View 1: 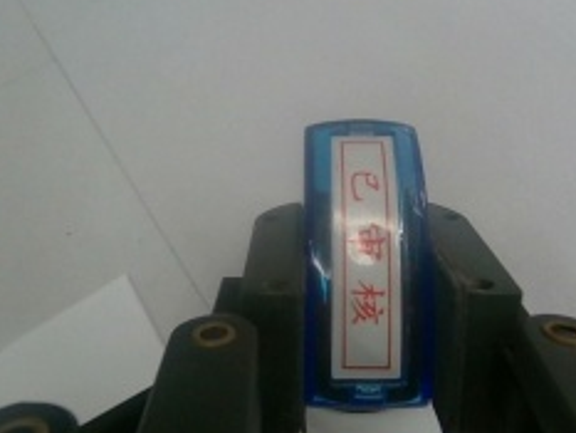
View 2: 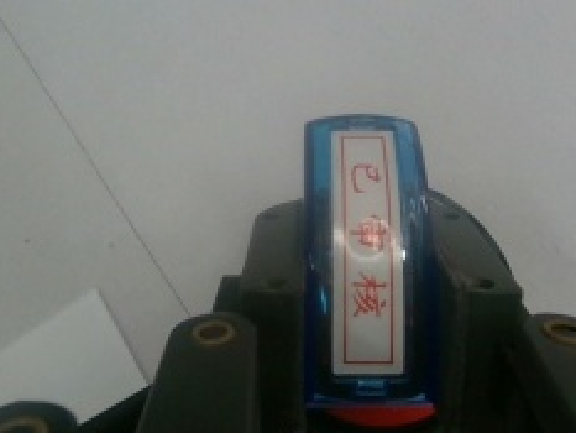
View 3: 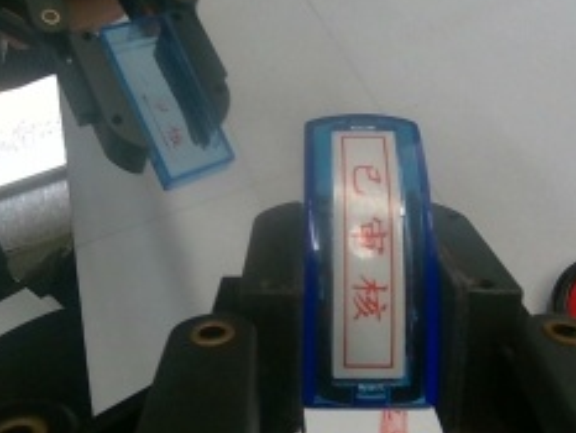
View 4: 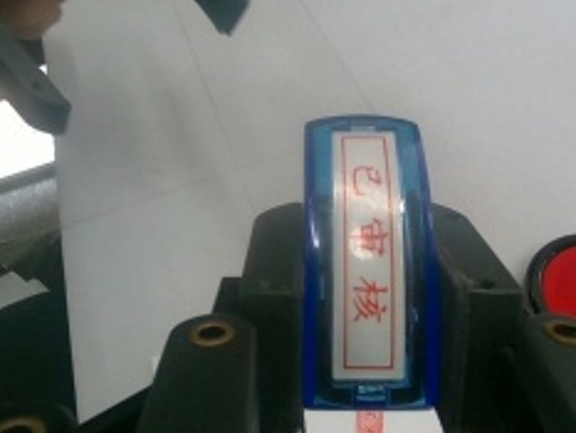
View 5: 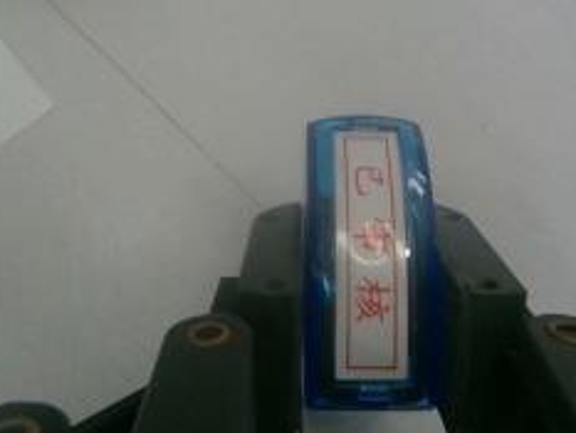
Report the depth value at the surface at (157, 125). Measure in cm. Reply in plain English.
Approximately 15.0 cm.

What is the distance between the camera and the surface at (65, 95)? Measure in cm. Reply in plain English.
Roughly 15.4 cm.

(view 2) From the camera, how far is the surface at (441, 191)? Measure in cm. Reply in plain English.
15.3 cm, roughly.

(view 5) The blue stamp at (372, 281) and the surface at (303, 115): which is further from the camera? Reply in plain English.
The surface at (303, 115) is more distant.

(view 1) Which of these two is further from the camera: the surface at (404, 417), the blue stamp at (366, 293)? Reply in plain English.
The more distant is the surface at (404, 417).

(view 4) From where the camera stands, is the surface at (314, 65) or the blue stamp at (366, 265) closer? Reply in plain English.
The blue stamp at (366, 265), it seems.

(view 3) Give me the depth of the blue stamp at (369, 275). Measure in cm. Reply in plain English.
I'd say 8.7 cm.

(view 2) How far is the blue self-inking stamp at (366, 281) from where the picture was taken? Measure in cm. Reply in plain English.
I'd estimate 8.7 cm.

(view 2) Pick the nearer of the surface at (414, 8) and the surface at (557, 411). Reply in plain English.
It looks like the surface at (557, 411) is nearer.

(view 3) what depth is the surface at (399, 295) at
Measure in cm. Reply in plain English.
It's roughly 8.7 cm from the lens.

